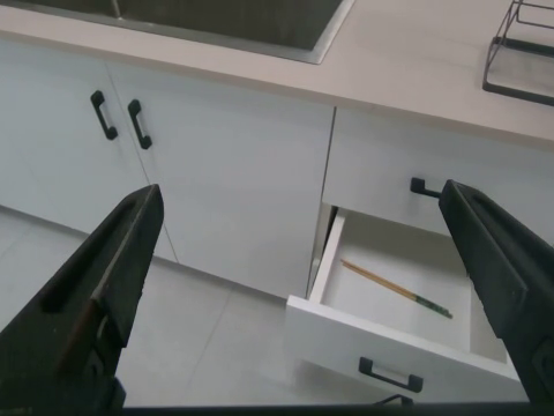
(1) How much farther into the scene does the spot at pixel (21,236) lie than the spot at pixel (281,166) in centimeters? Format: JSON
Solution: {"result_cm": 59.8}
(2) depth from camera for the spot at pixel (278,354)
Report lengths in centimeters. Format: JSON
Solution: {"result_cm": 105.5}
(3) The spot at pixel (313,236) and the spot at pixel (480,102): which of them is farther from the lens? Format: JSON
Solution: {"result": "spot at pixel (313,236)"}
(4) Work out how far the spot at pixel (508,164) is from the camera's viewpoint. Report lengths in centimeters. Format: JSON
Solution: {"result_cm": 52.1}
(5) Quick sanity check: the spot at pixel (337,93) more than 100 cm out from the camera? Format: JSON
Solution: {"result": false}
